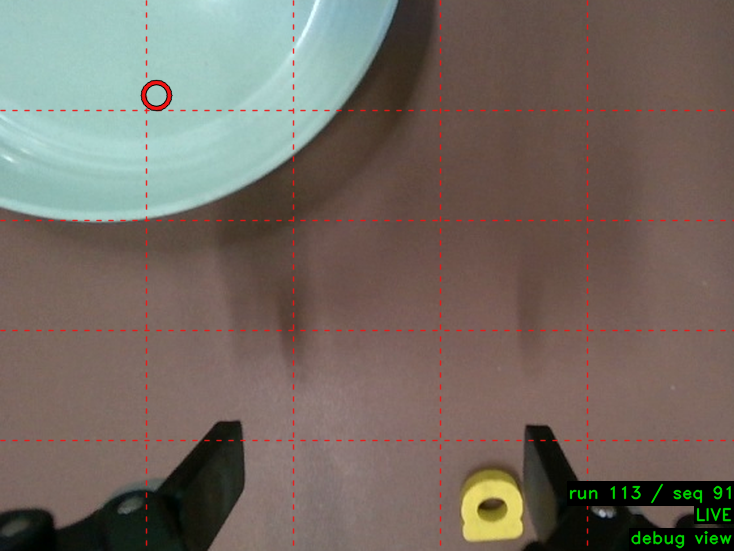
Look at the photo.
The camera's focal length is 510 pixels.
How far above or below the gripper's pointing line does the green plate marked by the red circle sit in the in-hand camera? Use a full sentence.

In the gripper's frame, the green plate marked by the red circle sits relative to its pointing line, up or down, at 11.3cm up.

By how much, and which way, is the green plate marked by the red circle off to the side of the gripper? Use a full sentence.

Measured sideways from the fingers, the position of the green plate marked by the red circle is 8.2cm left.

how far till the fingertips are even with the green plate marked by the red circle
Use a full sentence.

The forward distance from the fingertips along the gripper's pointing direction to the green plate marked by the red circle is 2.6cm.

